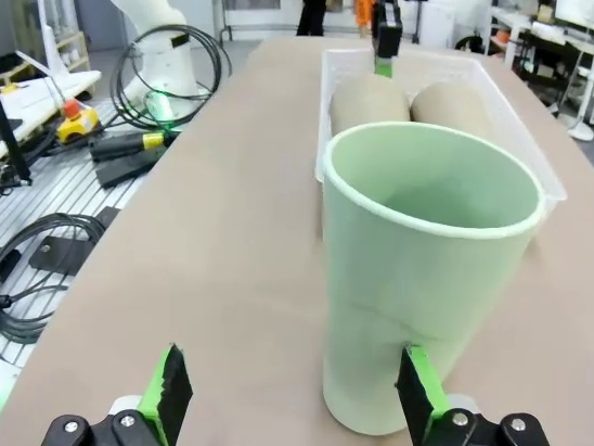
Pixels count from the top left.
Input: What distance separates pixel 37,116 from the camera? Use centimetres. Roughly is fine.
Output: 82 centimetres
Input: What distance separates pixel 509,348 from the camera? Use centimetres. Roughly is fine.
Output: 25 centimetres
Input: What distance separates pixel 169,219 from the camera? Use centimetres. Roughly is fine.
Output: 37 centimetres
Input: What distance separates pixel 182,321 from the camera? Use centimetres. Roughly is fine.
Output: 28 centimetres
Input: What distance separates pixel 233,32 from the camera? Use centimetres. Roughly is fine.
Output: 382 centimetres
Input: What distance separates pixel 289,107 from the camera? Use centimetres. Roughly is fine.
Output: 56 centimetres
